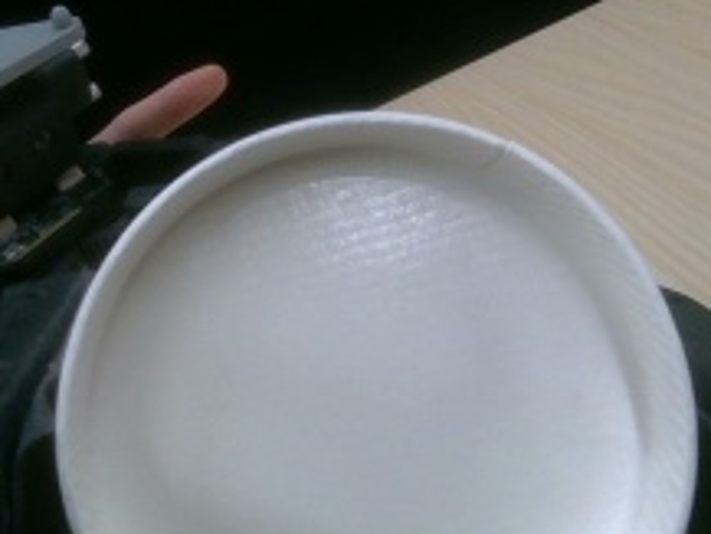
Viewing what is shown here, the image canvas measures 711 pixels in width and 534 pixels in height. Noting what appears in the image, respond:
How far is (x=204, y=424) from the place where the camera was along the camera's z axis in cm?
7.7

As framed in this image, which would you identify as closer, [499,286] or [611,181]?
[499,286]

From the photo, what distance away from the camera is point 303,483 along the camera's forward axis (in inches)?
3.06

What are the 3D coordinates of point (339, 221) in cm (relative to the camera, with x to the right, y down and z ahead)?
(-0.2, -0.5, 8.2)

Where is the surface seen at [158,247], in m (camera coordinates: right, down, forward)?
(-0.022, -0.002, 0.078)

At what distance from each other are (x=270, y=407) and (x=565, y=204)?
3.9 cm

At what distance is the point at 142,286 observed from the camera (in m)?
0.078

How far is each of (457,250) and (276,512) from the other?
35mm

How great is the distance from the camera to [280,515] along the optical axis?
7.7cm

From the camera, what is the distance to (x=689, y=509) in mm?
73

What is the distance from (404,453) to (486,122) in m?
0.402

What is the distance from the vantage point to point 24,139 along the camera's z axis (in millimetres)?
199

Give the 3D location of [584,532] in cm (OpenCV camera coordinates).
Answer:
(2.3, 2.8, 7.7)

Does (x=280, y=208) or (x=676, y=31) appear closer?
(x=280, y=208)

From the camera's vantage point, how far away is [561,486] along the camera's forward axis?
79 mm

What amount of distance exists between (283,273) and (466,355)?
23 millimetres

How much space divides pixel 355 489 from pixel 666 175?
34.8 centimetres

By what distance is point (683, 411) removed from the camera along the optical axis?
75 mm

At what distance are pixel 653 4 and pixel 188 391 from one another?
515mm

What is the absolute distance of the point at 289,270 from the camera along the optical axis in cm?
8.1
